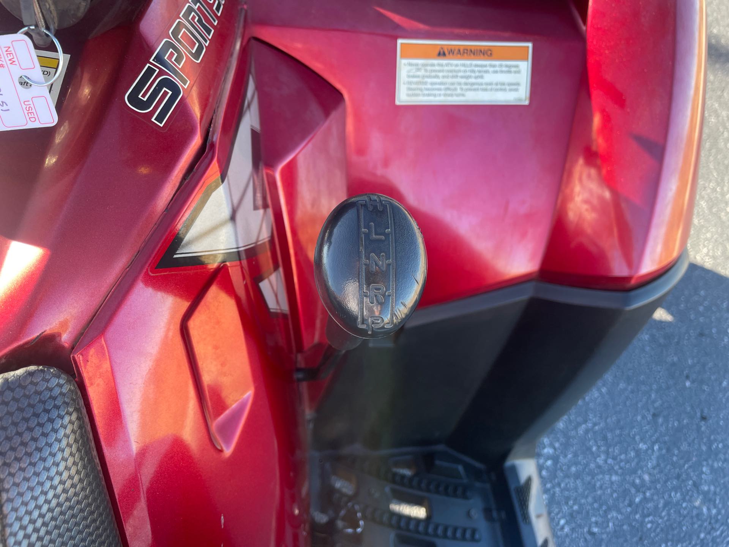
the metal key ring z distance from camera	37.9 cm.
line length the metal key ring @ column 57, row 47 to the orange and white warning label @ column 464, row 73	24.0 cm.
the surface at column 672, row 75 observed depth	46.2 cm.
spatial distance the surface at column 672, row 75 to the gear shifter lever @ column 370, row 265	23.2 cm.
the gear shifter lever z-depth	38.6 cm.
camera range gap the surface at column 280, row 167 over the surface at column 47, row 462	11.3 cm.
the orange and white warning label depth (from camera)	48.1 cm.
